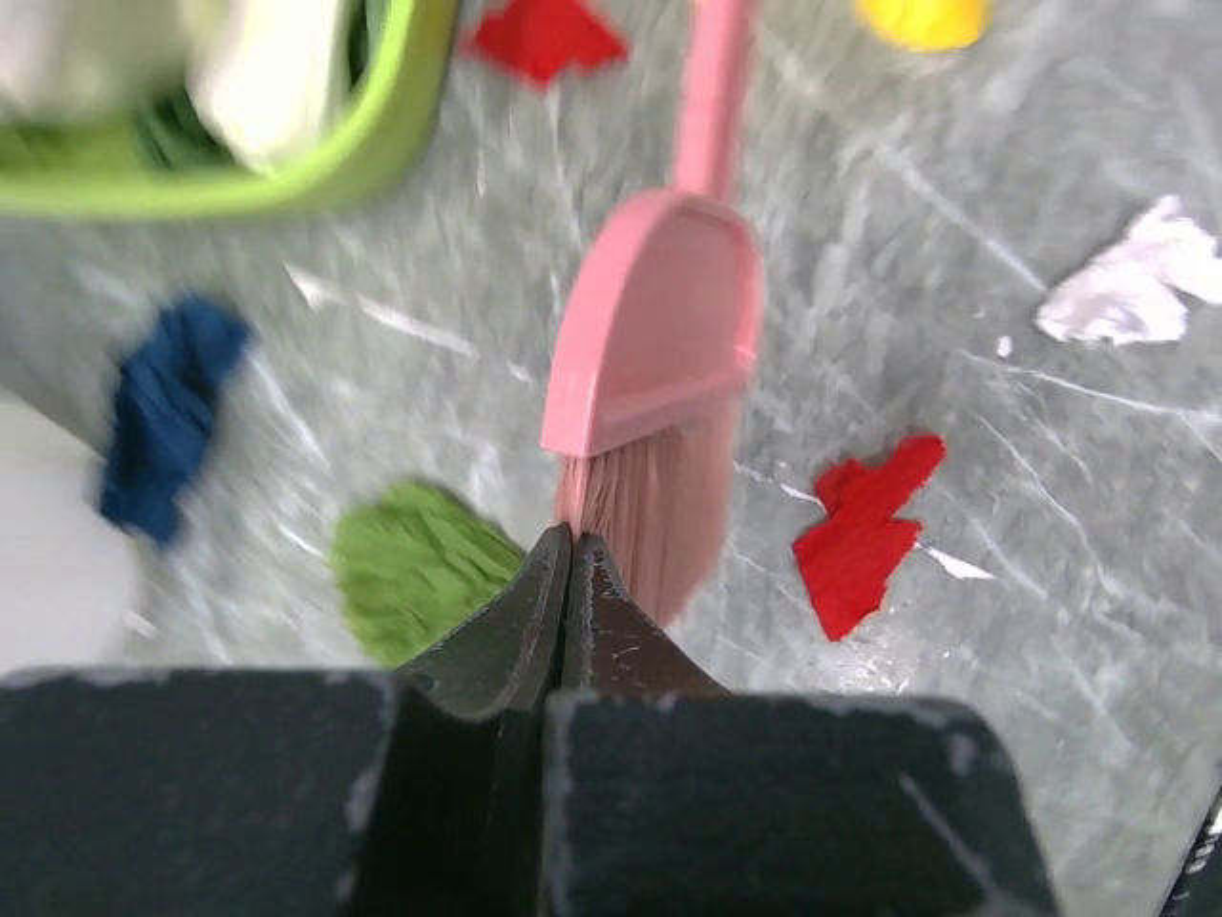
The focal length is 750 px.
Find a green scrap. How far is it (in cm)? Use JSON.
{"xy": [413, 564], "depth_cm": 31.6}
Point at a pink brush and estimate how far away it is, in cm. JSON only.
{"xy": [661, 383], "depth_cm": 16.2}
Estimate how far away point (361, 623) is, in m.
0.300
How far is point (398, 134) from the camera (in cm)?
28.6
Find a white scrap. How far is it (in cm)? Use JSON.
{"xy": [1135, 277], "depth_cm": 26.7}
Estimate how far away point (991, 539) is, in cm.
28.9
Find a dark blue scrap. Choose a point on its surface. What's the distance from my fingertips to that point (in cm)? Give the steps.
Where the fingertips would meet: pixel (578, 552), depth ≈ 14.9 cm
Dark blue scrap: pixel (167, 409), depth ≈ 31.9 cm
Forward = object depth − fingertip depth = 31.9 − 14.9 = 17.0 cm
Right of the fingertips ≈ -18.4 cm
Down from the fingertips ≈ -4.1 cm
Distance = √(forward² + right² + down²) = √(17.0² + (-18.4)² + (-4.1)²) = 25.4 cm
